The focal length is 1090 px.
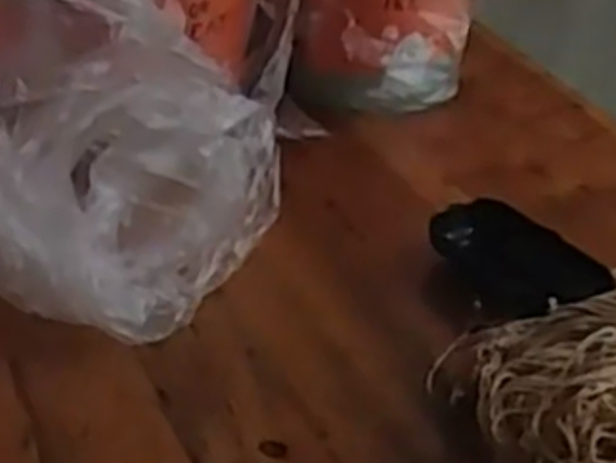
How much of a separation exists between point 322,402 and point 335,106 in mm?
300

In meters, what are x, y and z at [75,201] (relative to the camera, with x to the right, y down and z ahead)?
(-0.125, -0.016, 0.581)

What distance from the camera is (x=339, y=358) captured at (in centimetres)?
56.3

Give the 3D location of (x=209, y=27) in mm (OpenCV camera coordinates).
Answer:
(-63, -130, 704)

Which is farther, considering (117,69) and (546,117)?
(546,117)

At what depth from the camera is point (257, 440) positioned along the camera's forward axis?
0.516m

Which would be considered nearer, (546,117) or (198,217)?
(198,217)

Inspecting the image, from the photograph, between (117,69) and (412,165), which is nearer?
(117,69)

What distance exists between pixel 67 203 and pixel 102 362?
89 millimetres

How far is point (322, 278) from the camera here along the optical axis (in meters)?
0.613

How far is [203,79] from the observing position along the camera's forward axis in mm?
619

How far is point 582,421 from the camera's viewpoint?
42.1 centimetres

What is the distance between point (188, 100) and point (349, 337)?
0.158 m

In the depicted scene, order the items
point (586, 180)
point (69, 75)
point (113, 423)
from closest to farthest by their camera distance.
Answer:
point (113, 423) → point (69, 75) → point (586, 180)

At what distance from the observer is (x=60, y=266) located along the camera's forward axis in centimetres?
54.0

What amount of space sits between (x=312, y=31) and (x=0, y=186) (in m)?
0.278

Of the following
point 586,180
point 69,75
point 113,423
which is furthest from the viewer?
point 586,180

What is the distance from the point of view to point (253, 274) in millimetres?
613

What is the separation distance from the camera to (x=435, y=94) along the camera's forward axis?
0.789 m

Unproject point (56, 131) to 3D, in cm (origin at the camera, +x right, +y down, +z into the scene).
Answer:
(-13.1, -5.3, 56.3)

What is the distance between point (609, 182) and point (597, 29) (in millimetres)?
339

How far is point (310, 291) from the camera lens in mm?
605

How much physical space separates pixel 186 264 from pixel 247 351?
0.219 feet
